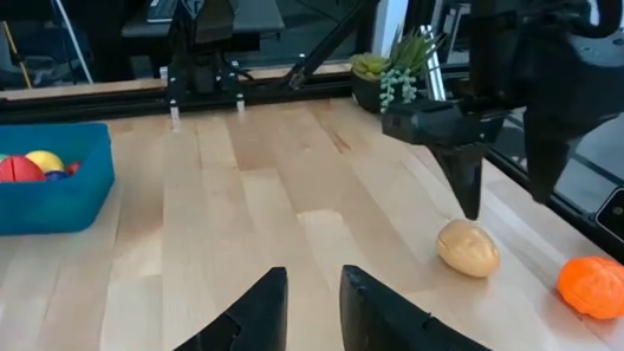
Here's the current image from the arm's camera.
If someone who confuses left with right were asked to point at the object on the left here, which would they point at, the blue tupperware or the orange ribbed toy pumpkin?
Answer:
the orange ribbed toy pumpkin
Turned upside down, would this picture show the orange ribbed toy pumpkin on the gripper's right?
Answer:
no
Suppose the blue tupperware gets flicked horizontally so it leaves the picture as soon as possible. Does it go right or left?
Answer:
left
